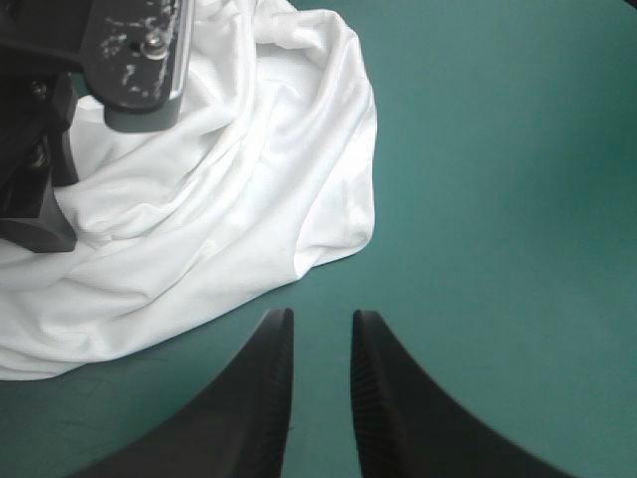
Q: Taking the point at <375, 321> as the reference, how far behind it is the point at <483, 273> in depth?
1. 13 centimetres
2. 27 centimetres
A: 2.
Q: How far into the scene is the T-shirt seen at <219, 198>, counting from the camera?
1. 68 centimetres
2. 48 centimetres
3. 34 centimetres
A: 3.
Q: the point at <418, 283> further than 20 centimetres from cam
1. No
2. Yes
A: 2.
